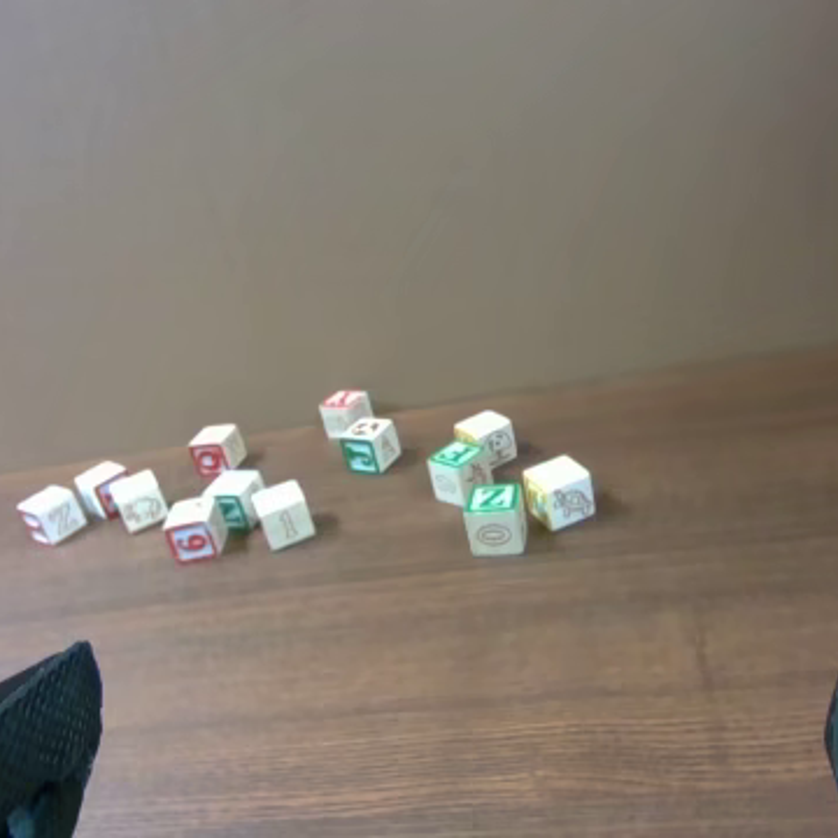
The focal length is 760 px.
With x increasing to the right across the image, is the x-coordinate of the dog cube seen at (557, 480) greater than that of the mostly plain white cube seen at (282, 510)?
Yes.
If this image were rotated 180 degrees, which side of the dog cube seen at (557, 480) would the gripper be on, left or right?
Right.
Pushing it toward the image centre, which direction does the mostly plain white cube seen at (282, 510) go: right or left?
Right.
